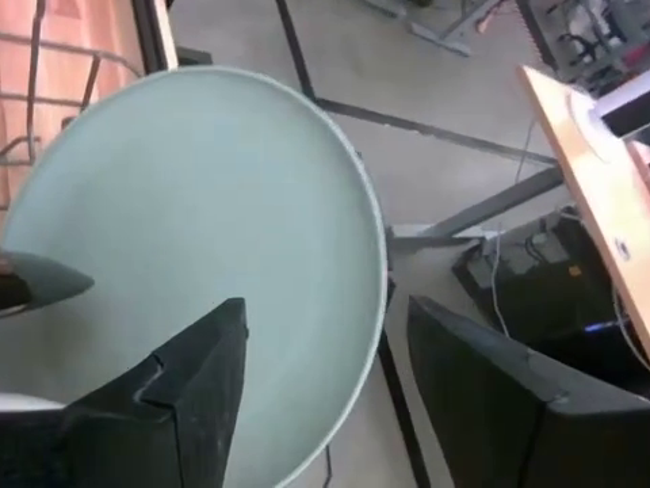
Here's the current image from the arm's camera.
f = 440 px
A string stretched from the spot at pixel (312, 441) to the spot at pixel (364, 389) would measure 4.9 feet.
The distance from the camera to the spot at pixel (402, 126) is 8.1 feet.
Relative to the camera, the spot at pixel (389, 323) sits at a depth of 5.9 feet.
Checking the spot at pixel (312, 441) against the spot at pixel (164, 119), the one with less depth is the spot at pixel (312, 441).
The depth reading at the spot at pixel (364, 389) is 5.3 feet.
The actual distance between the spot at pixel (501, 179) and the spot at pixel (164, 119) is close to 9.8 feet.
